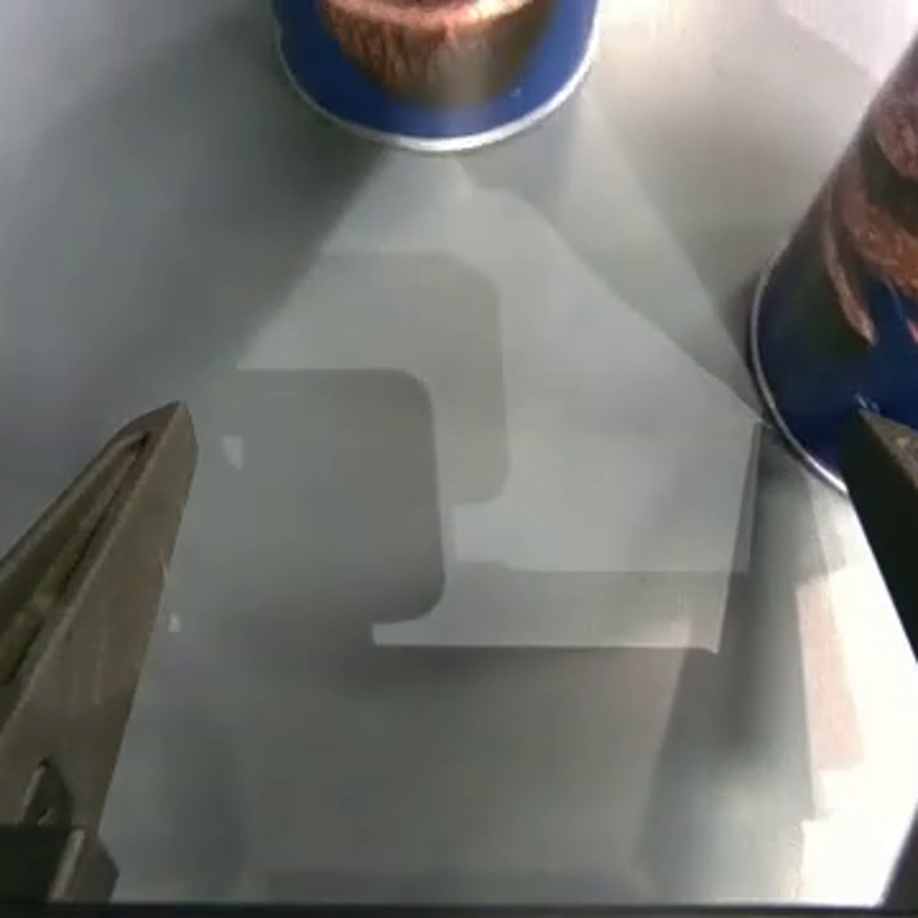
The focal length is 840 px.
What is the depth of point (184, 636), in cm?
14.4
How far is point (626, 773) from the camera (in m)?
0.135
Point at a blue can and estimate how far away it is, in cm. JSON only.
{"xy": [437, 75], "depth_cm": 15.1}
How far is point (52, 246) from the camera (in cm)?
17.1
